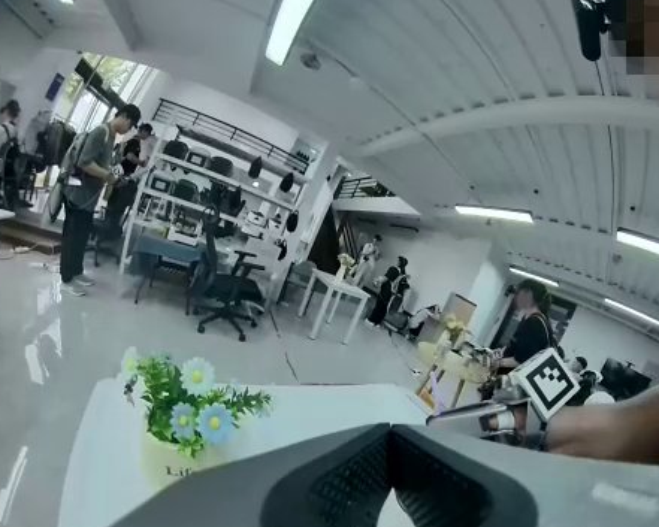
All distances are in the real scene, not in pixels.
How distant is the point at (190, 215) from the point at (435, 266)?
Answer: 4.39 meters
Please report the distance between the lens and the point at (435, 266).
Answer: 4.42 meters
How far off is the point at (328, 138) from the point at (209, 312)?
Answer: 2.90 meters
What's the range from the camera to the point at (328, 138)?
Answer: 3.45 meters
